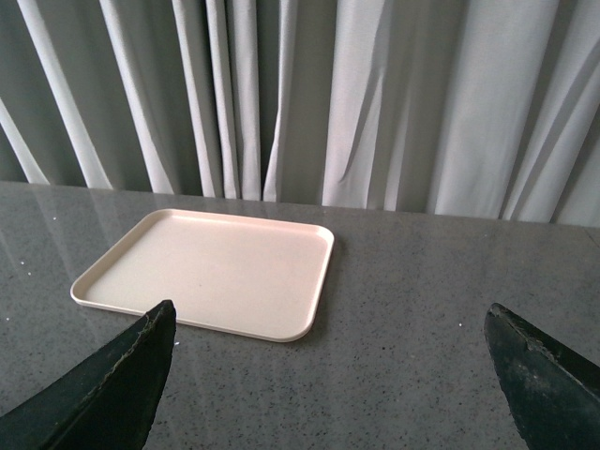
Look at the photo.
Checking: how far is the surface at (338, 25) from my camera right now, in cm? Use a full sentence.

Along the camera's viewing axis, the surface at (338, 25) is 48.6 centimeters out.

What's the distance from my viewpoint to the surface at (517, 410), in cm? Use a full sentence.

From where the picture was taken, the surface at (517, 410) is about 8.6 centimeters away.

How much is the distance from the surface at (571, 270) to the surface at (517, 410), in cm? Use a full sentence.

Taking depth into account, the surface at (571, 270) and the surface at (517, 410) are 52.1 centimeters apart.

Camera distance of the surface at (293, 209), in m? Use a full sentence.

The camera sees the surface at (293, 209) at a depth of 0.651 meters.

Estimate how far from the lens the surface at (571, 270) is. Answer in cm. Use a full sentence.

The depth of the surface at (571, 270) is 50.0 centimeters.

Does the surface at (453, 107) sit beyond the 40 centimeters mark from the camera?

yes

